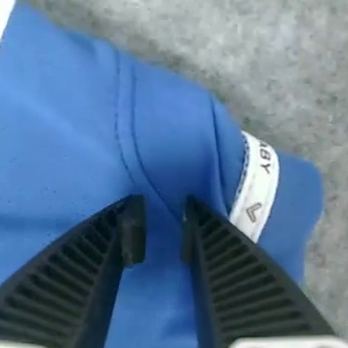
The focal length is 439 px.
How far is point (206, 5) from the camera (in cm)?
12.2
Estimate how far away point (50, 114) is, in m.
0.116
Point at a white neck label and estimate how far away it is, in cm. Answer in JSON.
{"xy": [255, 187], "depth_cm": 12.3}
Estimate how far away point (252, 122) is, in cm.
12.8
